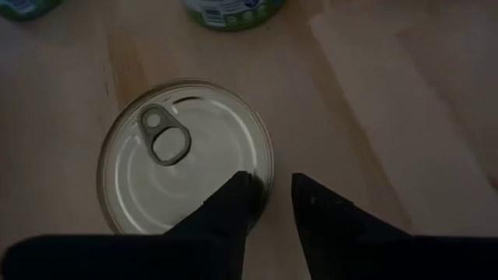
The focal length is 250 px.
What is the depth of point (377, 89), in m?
0.15
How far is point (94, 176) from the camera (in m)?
0.17
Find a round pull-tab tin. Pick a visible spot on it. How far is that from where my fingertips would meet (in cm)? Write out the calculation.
Where the fingertips would meet: pixel (274, 186), depth ~ 11.0 cm
Round pull-tab tin: pixel (187, 156), depth ~ 12.3 cm
Ahead = object depth - fingertip depth = 12.3 - 11.0 = 1.3 cm
Right of the fingertips ~ -4.1 cm
Down from the fingertips ~ -1.2 cm
Distance = sqrt(ahead**2 + right**2 + down**2) = sqrt(1.3**2 + (-4.1)**2 + (-1.2)**2) = 4.5 cm
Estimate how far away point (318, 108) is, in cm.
15.2
